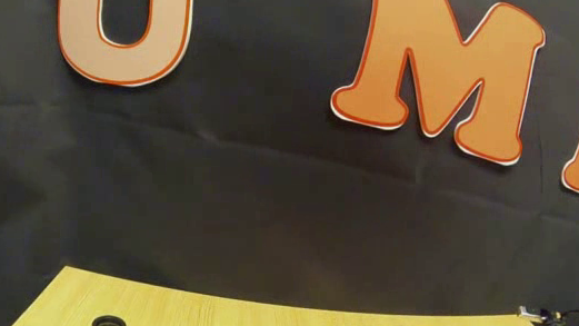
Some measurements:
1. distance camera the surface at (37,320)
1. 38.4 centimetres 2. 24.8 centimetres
1
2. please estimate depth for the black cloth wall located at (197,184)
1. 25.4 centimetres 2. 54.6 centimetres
2
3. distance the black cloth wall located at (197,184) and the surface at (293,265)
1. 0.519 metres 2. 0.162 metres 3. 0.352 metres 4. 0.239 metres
4
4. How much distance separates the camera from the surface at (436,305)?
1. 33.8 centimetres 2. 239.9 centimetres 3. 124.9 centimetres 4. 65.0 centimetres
4
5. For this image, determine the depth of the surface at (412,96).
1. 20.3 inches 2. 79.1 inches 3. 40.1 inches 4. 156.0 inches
1
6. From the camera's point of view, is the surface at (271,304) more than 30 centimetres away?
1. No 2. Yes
2
